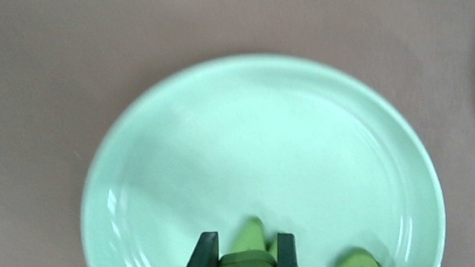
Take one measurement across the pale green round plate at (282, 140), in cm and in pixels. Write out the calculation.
True size ≈ 18.4 cm
Opposite edges: (91, 167), (440, 188)
Size in pixels = √((440 − 91)² + (188 − 167)²) = 350 px
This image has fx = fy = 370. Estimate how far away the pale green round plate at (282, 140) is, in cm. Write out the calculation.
Distance = focal length × true size ÷ size in pixels = 370 × 18.4 ÷ 350 = 19.5 cm
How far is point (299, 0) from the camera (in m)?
0.20
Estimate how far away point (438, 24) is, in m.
0.20
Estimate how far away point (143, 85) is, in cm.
21.1
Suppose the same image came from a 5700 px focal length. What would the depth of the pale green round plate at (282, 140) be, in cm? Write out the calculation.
Distance = focal length × true size ÷ size in pixels = 5700 × 18.4 ÷ 350 = 299.7 cm
